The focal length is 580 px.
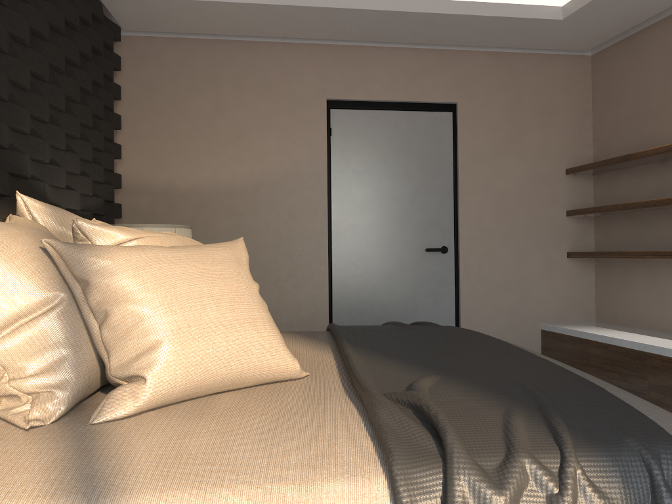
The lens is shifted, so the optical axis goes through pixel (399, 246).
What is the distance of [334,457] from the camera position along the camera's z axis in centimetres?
103

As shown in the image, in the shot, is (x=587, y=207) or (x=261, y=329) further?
(x=587, y=207)

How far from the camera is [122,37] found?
406 centimetres

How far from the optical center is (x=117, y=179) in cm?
384

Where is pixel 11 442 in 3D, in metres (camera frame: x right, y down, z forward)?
(-0.70, 0.35, 1.04)

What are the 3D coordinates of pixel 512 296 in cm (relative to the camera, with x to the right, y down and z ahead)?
(87, 39, 447)

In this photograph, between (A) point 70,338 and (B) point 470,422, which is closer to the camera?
(B) point 470,422

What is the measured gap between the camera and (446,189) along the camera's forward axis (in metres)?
4.46

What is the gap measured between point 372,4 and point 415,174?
1.27 metres

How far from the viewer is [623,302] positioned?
4.27 metres

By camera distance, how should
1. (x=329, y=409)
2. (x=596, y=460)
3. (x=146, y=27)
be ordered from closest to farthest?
(x=596, y=460)
(x=329, y=409)
(x=146, y=27)

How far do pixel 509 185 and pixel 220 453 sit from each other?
3.74 metres

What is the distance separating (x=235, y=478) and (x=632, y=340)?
310cm

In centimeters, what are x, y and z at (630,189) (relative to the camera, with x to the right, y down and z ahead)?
(168, -41, 419)

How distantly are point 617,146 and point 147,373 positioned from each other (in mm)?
3937

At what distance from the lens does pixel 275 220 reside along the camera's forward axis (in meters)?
4.20

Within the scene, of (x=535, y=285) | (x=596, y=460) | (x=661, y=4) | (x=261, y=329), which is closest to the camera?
(x=596, y=460)

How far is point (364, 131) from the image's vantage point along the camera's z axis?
4.37 m

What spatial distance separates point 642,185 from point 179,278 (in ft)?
11.7

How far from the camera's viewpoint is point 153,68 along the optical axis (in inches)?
161

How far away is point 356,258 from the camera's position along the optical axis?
14.2 feet

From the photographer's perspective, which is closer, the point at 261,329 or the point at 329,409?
the point at 329,409

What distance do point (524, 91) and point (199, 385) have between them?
386 centimetres
